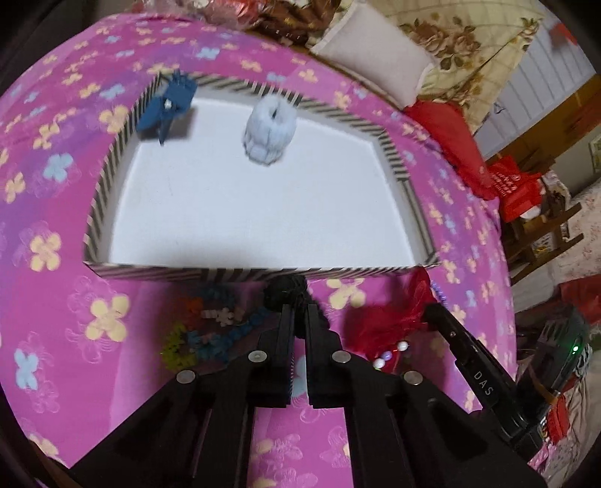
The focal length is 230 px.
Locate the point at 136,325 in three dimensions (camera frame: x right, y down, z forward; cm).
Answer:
(-11.2, 5.0, 12.3)

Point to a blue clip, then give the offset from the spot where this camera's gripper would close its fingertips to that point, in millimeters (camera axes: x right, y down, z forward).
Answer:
(167,107), offset (-114, -159, 15)

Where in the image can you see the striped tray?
(113,158)

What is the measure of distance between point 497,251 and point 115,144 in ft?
2.73

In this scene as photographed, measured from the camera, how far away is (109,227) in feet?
0.41

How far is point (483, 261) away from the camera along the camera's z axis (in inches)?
16.33

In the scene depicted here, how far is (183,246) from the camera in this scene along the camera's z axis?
15.7 centimetres

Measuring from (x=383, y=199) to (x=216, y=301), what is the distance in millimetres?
241

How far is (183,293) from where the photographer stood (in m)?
0.14

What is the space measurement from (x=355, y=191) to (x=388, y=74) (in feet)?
2.07

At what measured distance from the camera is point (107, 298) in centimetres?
11.9

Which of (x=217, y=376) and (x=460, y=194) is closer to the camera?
(x=217, y=376)

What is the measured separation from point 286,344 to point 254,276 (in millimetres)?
71

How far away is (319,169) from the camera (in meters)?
0.25

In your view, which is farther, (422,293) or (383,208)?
(383,208)

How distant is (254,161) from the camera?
0.21 meters

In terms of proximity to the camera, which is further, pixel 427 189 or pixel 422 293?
pixel 427 189

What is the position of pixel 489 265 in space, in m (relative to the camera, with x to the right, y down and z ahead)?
(0.462, 0.033, 0.427)

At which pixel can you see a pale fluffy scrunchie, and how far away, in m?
(269, 131), 0.182 m

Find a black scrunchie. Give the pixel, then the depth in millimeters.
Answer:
[286, 291], 137 millimeters

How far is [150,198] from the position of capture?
0.15m
